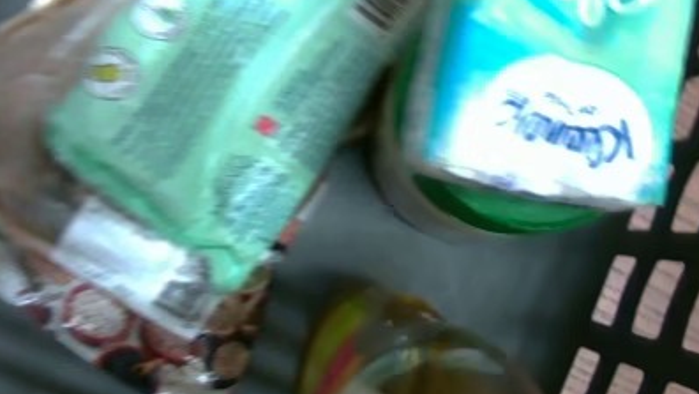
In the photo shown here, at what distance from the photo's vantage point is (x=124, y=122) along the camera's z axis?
149 mm

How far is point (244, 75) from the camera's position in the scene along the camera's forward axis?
167 millimetres

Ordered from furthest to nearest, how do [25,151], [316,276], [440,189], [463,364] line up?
[316,276], [25,151], [440,189], [463,364]

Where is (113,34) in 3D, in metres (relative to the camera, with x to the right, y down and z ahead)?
(-0.057, -0.039, 0.148)

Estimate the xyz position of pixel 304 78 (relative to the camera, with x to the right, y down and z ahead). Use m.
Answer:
(-0.013, -0.035, 0.175)

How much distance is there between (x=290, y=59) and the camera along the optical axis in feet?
0.568

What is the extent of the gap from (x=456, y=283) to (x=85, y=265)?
128 mm

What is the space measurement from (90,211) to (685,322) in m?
0.176

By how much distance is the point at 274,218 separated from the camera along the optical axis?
175 millimetres

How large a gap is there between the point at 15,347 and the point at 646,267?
22.0 cm

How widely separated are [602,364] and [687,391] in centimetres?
3.8

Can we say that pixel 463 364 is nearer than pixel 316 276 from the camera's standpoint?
Yes

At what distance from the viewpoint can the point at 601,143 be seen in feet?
0.369

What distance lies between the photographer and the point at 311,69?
17.5 centimetres

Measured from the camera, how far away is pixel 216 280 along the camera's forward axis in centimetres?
17.7

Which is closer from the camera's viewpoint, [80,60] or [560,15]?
[560,15]

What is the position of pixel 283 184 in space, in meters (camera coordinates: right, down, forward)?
(-0.019, -0.003, 0.174)

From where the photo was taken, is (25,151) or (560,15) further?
(25,151)

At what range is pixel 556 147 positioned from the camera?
0.368ft

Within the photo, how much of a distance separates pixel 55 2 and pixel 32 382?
12.7 cm

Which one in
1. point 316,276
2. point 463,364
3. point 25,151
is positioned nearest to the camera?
point 463,364

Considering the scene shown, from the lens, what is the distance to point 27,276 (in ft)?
0.587

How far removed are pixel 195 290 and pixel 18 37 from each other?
89mm
